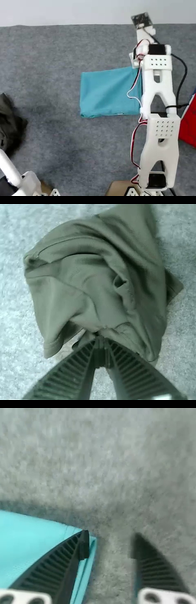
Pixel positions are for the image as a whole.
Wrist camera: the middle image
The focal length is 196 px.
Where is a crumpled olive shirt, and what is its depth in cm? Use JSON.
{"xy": [98, 287], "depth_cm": 19.5}
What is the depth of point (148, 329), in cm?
17.7
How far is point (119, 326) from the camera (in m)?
0.187
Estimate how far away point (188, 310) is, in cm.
24.1
